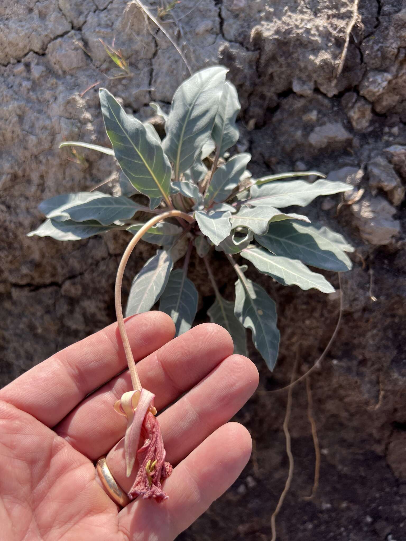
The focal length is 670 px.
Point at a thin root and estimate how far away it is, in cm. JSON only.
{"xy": [314, 440], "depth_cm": 38.1}
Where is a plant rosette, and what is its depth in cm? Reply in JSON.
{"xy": [207, 225], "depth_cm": 31.0}
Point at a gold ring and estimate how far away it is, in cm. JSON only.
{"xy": [111, 483], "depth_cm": 29.6}
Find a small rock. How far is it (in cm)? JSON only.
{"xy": [375, 219], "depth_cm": 35.4}
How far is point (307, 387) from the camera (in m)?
0.37
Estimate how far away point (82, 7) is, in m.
0.38
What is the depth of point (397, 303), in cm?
35.6
